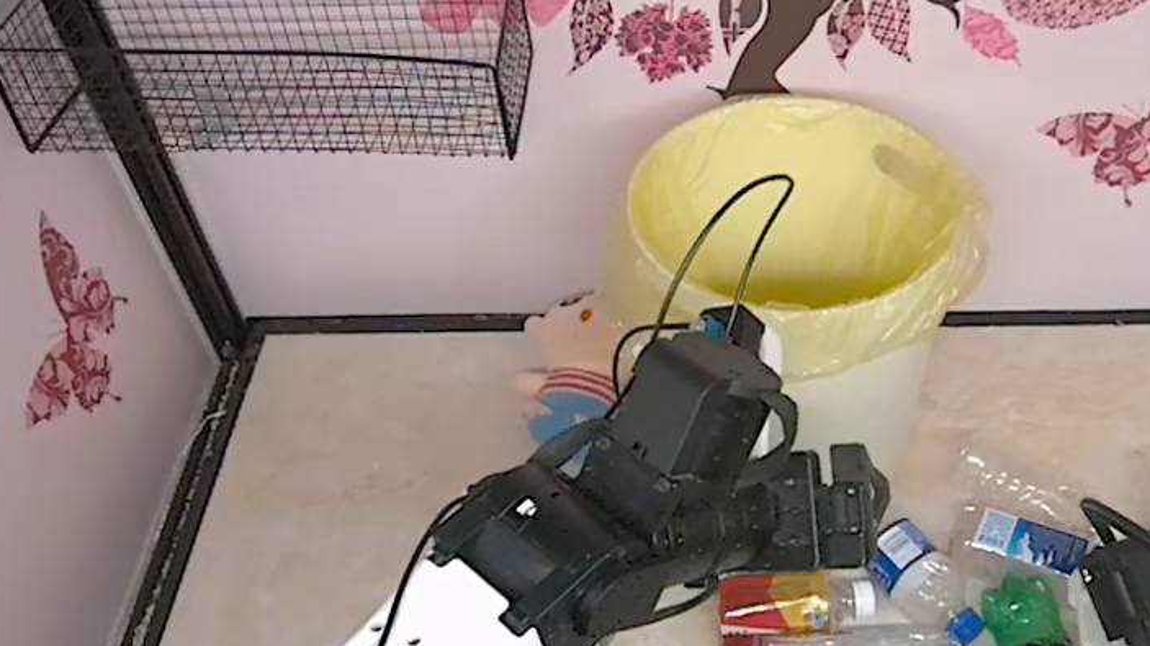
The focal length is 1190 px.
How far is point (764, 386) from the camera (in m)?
0.549
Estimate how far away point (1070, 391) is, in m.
1.183
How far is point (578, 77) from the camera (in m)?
1.063
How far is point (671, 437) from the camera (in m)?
0.526
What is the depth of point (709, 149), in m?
1.000
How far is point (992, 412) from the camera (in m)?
1.165
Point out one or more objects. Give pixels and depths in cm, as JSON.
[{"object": "black wire mesh basket", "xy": [362, 38], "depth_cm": 123.4}]
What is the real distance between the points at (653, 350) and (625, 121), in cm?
57.4
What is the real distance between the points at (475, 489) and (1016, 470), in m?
0.674
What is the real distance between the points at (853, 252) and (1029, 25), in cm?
25.0
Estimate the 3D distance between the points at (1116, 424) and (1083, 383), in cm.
5.7
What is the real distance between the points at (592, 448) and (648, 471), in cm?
3.2
